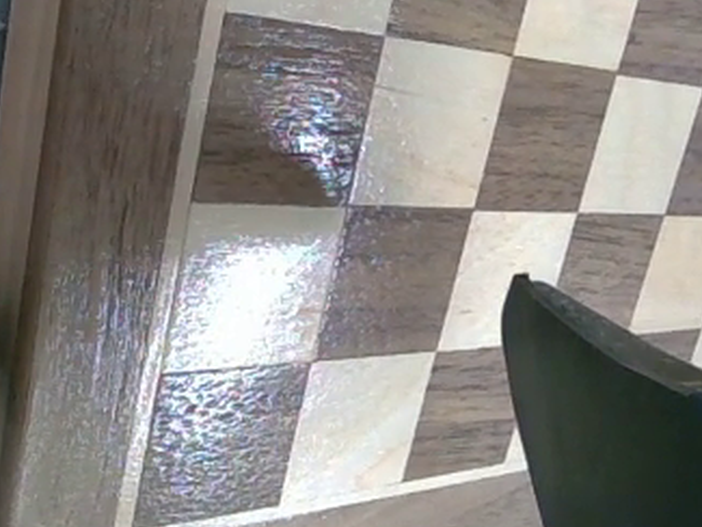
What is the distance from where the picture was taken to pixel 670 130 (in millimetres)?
210

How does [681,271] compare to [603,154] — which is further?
[681,271]

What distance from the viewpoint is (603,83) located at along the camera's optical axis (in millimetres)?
191

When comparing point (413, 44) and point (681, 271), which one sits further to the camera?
point (681, 271)

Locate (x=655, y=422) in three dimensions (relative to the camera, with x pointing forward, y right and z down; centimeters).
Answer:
(10.0, 3.1, 1.6)

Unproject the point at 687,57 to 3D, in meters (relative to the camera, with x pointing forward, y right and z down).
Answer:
(0.204, 0.071, -0.045)

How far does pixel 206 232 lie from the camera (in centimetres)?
14.7

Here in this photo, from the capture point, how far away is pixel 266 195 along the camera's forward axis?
151mm

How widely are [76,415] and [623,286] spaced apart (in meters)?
0.131

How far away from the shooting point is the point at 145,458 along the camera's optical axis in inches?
6.17

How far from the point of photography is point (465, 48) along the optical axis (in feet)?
0.544

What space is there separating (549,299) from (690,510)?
4.8 cm

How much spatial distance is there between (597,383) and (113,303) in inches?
2.80

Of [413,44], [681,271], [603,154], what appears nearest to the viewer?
[413,44]

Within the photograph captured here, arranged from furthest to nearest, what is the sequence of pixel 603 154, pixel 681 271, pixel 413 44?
1. pixel 681 271
2. pixel 603 154
3. pixel 413 44

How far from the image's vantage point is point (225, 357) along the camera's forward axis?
0.159 meters

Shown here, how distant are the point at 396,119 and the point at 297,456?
0.066 m

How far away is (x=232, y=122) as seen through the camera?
0.468 feet

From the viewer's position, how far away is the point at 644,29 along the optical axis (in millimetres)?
193

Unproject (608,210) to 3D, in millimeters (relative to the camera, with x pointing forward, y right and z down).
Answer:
(207, 54, -12)

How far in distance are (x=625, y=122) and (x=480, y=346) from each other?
56 millimetres

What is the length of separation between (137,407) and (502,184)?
8.1 cm
